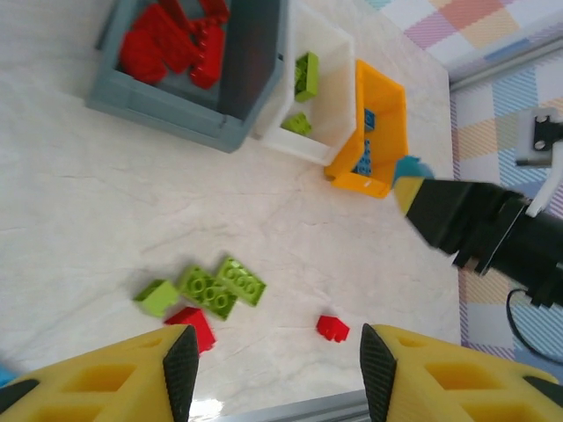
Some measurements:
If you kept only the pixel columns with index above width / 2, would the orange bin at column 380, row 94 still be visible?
yes

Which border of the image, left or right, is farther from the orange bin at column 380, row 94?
left

